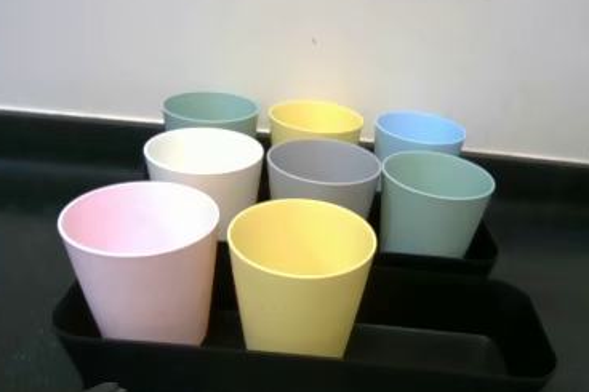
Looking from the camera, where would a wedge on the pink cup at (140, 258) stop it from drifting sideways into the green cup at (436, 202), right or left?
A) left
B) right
B
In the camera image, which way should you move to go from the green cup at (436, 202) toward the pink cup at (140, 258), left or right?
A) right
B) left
B
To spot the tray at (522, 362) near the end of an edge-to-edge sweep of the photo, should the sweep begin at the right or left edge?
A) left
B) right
A
